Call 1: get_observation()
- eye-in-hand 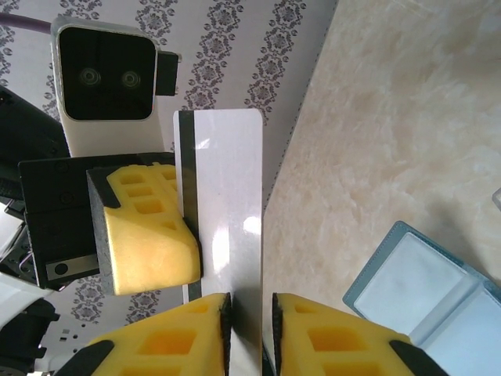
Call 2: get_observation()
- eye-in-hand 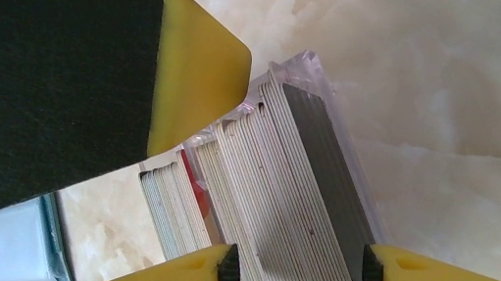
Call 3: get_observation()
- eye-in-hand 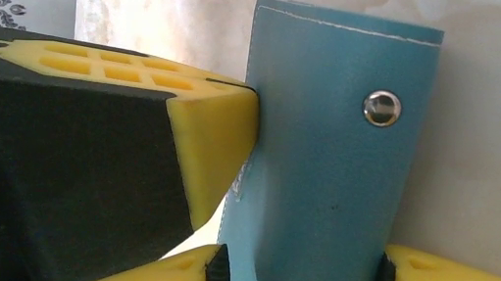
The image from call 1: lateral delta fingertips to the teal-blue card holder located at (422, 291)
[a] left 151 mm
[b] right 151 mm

[b]

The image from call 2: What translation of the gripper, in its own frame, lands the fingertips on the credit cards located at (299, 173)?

left 0 mm; up 11 mm; forward 23 mm

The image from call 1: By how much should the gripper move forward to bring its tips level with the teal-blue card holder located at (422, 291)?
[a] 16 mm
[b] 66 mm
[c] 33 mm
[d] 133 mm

[d]

